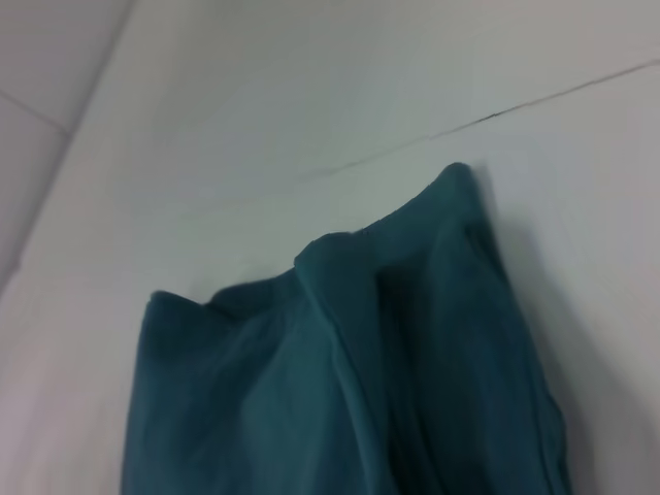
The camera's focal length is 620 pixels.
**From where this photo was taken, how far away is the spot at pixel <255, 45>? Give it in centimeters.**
66.2 cm.

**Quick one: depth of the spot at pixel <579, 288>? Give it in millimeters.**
292 mm.

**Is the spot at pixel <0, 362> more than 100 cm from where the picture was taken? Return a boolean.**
False

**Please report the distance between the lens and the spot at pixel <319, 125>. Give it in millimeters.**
506 mm.

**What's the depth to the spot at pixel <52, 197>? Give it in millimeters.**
867 mm.

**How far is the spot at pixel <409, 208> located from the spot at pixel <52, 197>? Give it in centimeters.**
65.3 cm.

